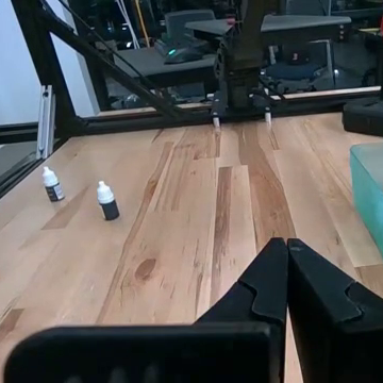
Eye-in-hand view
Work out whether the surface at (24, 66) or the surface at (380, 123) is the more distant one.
Between the surface at (380, 123) and the surface at (24, 66), the one that lies farther from the camera is the surface at (24, 66).
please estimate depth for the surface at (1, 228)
From where the picture was taken, the surface at (1, 228) is about 47.9cm away.
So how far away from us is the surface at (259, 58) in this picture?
From the viewpoint of this photo, the surface at (259, 58) is 64.1cm away.
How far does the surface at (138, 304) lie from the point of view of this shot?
From the viewpoint of this photo, the surface at (138, 304) is 31.1cm away.
